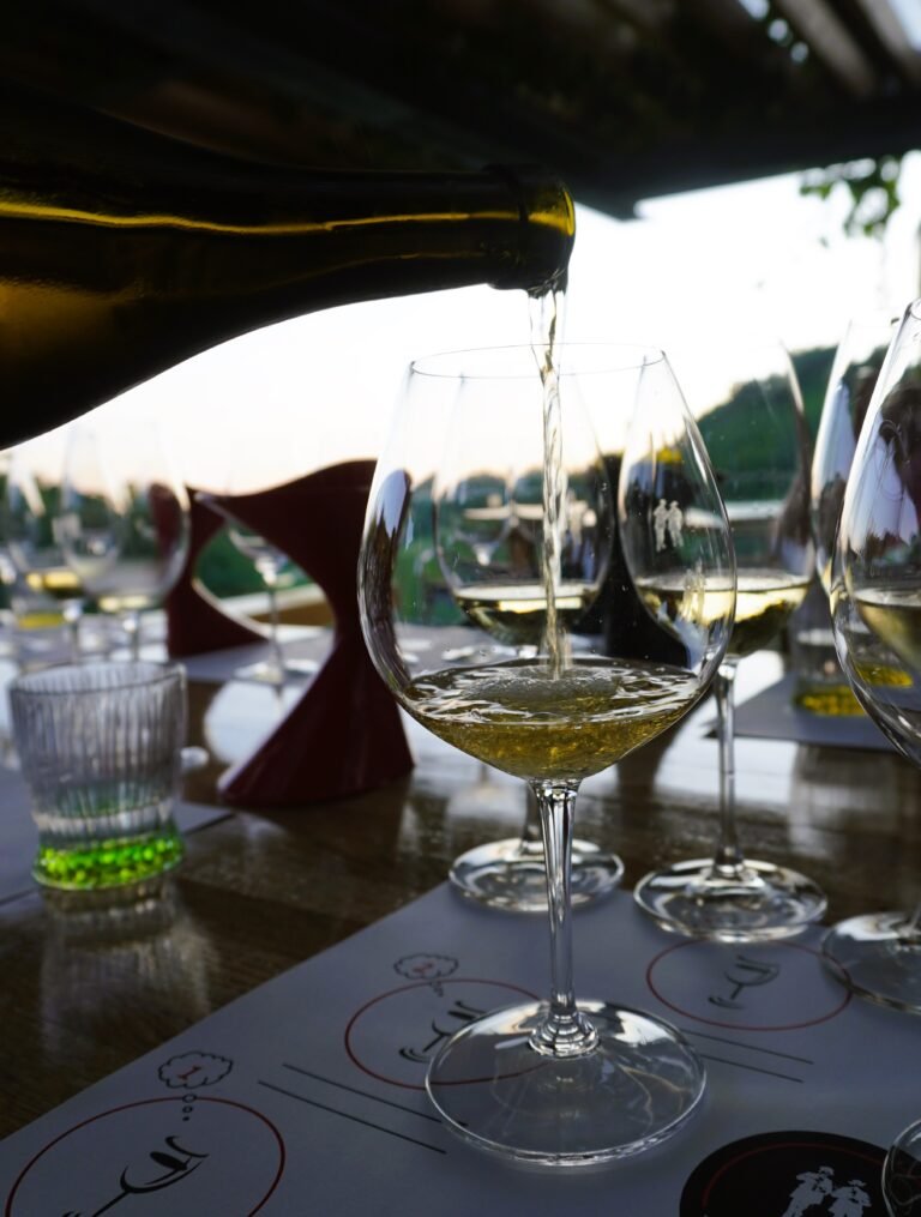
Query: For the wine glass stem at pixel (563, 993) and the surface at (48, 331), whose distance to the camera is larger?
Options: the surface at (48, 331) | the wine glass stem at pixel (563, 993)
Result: the surface at (48, 331)
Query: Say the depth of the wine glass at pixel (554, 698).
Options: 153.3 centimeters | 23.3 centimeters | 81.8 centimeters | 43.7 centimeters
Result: 43.7 centimeters
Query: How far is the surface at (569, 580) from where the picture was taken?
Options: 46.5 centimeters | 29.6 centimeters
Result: 46.5 centimeters
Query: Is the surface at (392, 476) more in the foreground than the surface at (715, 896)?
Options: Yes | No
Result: Yes
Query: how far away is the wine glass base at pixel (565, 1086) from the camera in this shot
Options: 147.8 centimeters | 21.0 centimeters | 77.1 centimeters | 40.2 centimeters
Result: 40.2 centimeters
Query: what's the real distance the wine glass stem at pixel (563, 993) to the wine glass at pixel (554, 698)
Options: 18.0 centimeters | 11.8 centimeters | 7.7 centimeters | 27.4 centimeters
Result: 7.7 centimeters
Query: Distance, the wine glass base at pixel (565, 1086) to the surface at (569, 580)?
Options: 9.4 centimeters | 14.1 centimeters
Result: 14.1 centimeters
